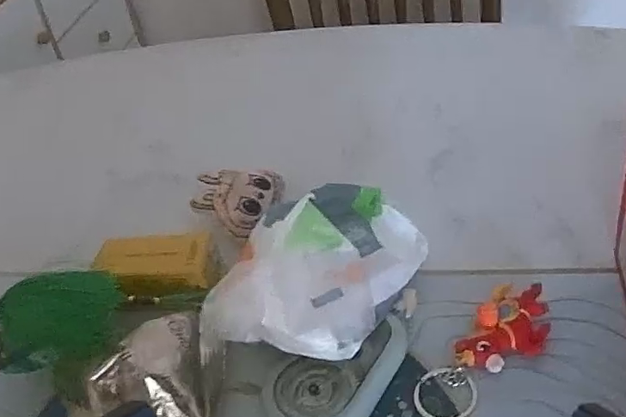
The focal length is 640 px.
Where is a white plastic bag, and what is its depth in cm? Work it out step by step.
Location: (326, 265)
Opposite edges: (254, 230), (379, 322)
Span in pixels = sqrt((379 - 254)^2 + (322 - 230)^2) = 155 px
Actual span: about 6.9 cm
Distance from the camera = focal length * actual span / span in pixels = 640 * 6.9 / 155 = 28.5 cm
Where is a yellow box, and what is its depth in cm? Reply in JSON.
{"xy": [149, 265], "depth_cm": 34.1}
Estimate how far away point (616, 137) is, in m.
0.417
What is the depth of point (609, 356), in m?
0.301
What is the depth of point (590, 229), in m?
0.361
